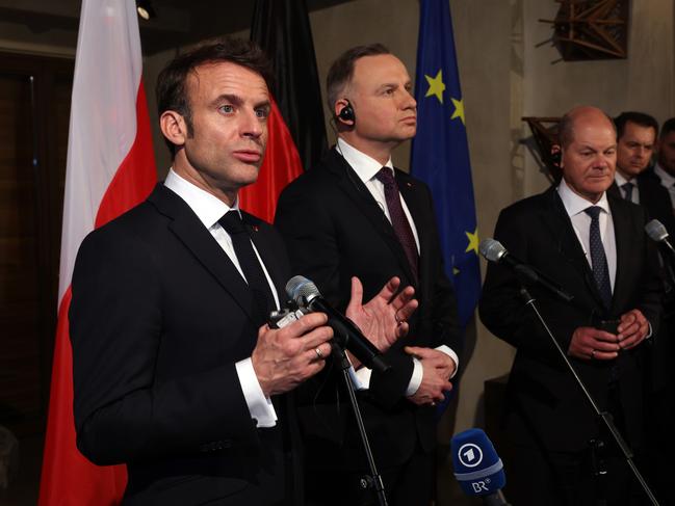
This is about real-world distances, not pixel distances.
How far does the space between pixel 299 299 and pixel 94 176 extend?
1.33m

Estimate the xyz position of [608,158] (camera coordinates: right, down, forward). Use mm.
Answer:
(955, -333, 2764)

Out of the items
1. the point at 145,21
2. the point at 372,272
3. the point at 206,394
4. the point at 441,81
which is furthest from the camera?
the point at 145,21

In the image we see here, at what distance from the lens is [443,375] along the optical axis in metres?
2.21

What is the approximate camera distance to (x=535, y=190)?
4.10 meters

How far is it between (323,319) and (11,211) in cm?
503

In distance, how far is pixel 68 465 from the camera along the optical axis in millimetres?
2357

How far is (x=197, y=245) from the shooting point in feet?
4.92

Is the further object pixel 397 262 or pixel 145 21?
pixel 145 21

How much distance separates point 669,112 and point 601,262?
168 centimetres

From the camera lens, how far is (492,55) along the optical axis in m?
4.04

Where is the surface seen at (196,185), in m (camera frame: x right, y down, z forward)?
(-0.29, -0.14, 1.60)

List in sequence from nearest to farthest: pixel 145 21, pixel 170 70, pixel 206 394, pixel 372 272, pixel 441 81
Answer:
1. pixel 206 394
2. pixel 170 70
3. pixel 372 272
4. pixel 441 81
5. pixel 145 21

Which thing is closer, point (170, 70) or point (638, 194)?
point (170, 70)

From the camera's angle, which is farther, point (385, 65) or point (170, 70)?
point (385, 65)

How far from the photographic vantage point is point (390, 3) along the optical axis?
445 centimetres

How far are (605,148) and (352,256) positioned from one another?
1081mm

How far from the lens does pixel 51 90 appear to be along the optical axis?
579cm

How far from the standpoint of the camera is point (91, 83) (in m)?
2.50

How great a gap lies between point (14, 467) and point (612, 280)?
12.4ft

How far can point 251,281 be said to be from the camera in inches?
61.2

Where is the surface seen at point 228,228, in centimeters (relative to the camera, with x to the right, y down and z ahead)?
(-23, -5, 162)

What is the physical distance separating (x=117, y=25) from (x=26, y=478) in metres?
3.33
